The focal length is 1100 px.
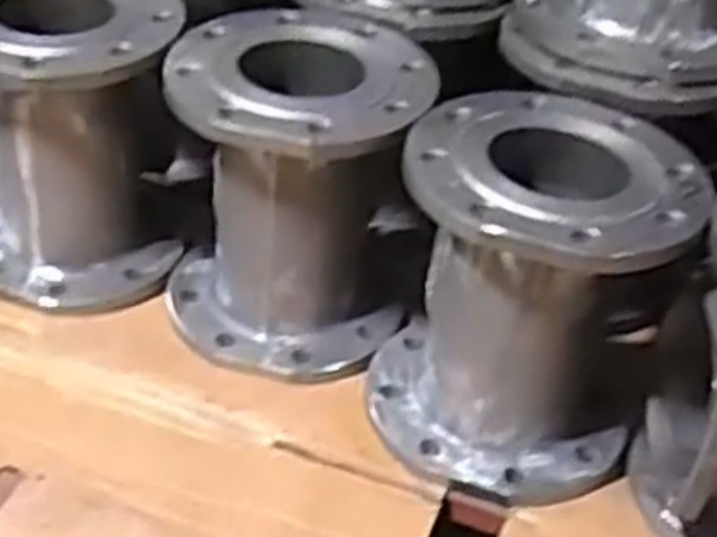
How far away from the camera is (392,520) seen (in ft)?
2.73

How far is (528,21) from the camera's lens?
96.1cm

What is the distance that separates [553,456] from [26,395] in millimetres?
426

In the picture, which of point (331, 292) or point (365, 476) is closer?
point (365, 476)

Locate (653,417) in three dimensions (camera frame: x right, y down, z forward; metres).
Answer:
(0.231, 0.117, 0.876)

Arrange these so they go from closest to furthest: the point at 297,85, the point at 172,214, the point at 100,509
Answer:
1. the point at 100,509
2. the point at 297,85
3. the point at 172,214

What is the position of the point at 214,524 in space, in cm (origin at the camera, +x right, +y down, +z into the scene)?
(-10.6, 18.9, 80.3)

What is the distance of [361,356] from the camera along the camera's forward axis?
37.78 inches

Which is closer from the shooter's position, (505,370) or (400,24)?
(505,370)

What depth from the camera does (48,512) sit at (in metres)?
0.79

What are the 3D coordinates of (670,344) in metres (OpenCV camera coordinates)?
(0.241, 0.059, 0.870)

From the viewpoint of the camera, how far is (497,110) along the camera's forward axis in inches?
32.72

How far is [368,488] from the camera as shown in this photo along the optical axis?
850 millimetres

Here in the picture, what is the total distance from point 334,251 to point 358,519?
9.04 inches

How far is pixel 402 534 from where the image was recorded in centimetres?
82.5

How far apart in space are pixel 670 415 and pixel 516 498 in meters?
0.14

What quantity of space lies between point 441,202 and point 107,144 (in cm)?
34.0

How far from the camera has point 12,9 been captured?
89.5cm

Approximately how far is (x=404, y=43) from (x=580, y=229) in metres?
0.27

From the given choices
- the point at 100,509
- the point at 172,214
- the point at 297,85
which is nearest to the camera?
the point at 100,509

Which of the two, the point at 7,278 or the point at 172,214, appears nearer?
the point at 7,278

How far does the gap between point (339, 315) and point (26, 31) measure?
352 mm

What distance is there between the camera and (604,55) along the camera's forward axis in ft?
2.97
